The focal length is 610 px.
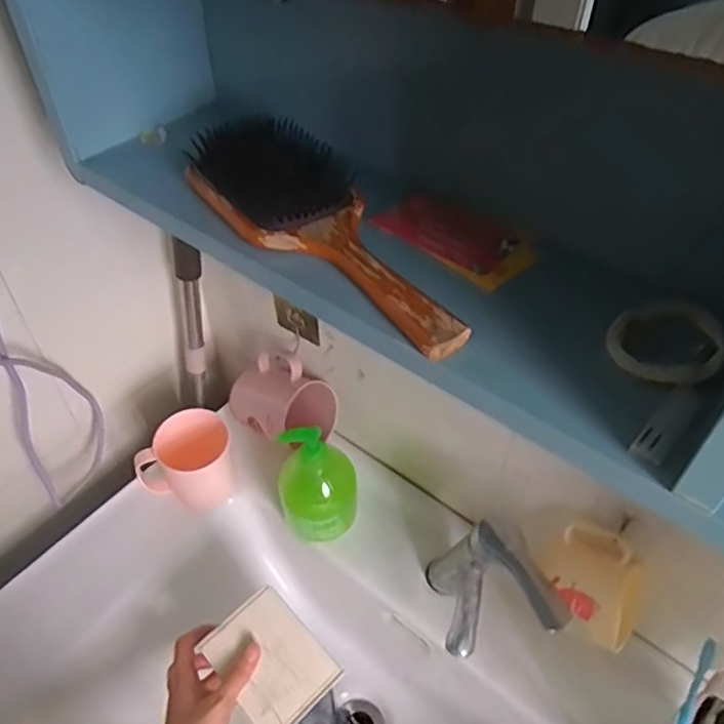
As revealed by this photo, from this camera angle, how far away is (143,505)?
0.719 metres

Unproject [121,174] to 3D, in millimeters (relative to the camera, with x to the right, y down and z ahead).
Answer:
(-193, -151, 494)

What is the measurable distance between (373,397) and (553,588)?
0.864 ft

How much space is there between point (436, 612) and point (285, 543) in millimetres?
189

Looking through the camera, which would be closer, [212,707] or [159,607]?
[212,707]

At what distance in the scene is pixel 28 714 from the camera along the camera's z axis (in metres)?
0.566

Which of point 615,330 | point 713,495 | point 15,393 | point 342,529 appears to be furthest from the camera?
point 342,529

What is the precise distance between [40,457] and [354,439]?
0.351m

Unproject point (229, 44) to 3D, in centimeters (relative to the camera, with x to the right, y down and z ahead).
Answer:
(-10.9, -26.0, 50.3)

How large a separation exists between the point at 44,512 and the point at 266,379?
0.988 ft

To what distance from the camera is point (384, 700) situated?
0.709 meters

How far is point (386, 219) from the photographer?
0.408 meters

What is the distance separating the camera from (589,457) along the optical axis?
0.942 feet

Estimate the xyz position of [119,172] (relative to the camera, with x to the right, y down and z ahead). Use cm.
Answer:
(-19.4, -15.1, 49.1)

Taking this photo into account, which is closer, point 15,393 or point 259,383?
point 15,393

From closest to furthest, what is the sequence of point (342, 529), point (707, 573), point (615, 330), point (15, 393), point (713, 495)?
point (713, 495) → point (615, 330) → point (707, 573) → point (15, 393) → point (342, 529)

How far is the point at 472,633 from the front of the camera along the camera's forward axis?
1.814 feet

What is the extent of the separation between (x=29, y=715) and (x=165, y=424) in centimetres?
29.5

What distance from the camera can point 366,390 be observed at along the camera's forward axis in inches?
26.54

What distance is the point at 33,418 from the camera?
0.650 m

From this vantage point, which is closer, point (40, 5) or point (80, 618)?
point (40, 5)

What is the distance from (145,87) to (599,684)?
25.95 inches

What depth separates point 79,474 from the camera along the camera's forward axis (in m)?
0.754
